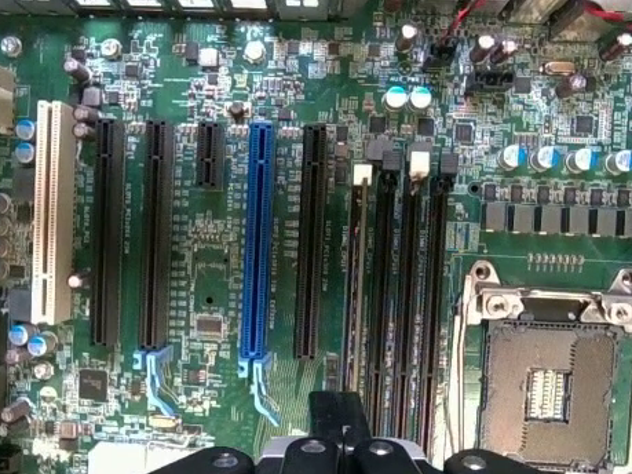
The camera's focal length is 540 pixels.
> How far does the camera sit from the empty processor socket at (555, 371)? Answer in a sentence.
The empty processor socket at (555, 371) sits about 21.3 centimetres away.
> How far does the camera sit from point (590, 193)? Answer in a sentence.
Point (590, 193) sits about 21.4 centimetres away.
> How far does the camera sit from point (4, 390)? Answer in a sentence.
Point (4, 390) sits about 21.5 centimetres away.
